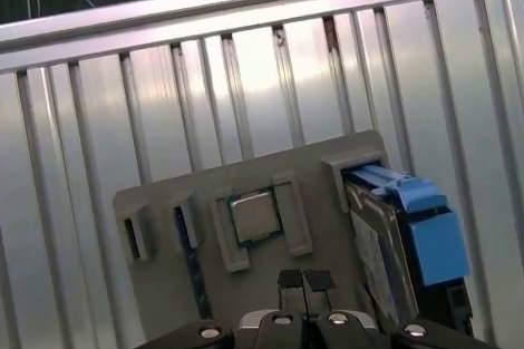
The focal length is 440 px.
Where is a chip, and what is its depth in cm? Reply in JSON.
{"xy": [252, 216], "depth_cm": 32.0}
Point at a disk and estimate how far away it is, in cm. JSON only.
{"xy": [394, 236], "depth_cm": 19.3}
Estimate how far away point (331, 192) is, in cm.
32.9
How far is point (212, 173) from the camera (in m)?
0.331
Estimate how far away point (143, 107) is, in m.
0.340
